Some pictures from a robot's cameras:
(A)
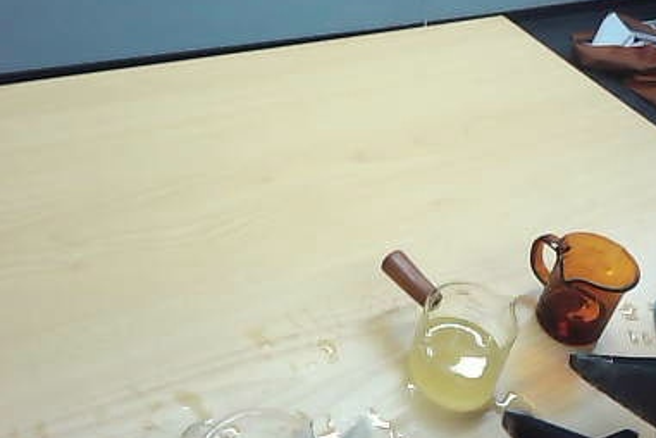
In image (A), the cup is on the right.
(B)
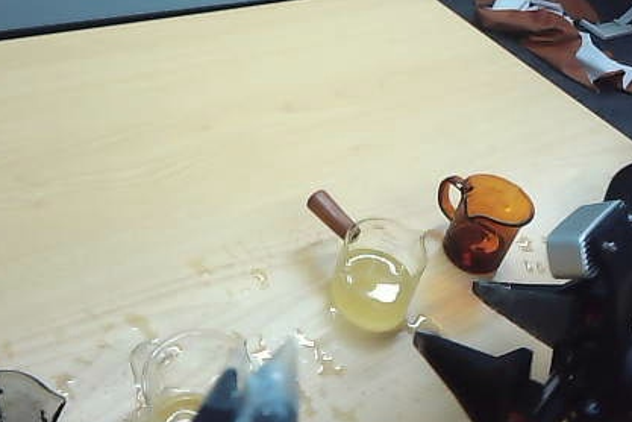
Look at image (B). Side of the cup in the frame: right.
